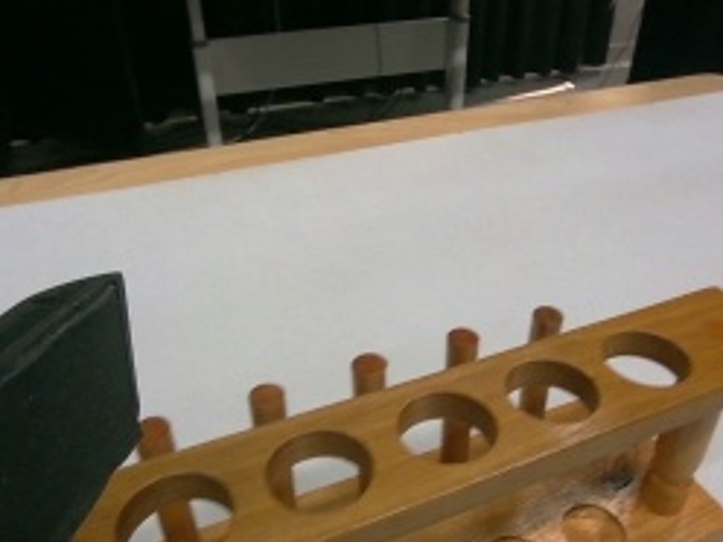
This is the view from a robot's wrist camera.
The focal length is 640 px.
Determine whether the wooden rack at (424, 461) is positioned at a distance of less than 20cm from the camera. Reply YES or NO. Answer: YES
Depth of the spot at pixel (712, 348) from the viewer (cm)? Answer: 16.6cm
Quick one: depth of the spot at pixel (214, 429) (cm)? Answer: 25.8cm
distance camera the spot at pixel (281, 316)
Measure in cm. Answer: 32.0cm
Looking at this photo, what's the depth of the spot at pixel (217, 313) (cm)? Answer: 32.2cm
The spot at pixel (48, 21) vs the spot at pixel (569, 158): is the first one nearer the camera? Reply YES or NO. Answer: NO
